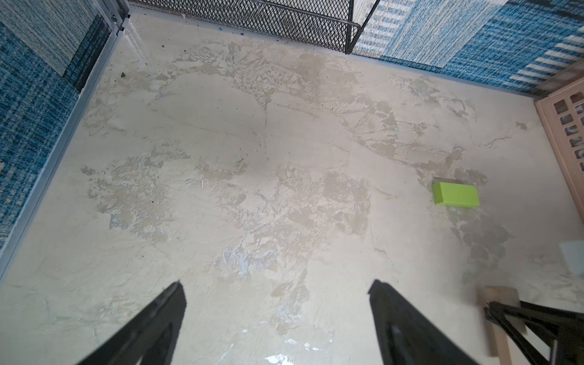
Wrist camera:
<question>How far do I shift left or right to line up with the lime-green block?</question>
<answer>Something like 0.254m right.</answer>
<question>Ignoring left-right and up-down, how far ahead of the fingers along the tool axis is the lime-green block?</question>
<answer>Still 0.198m.</answer>
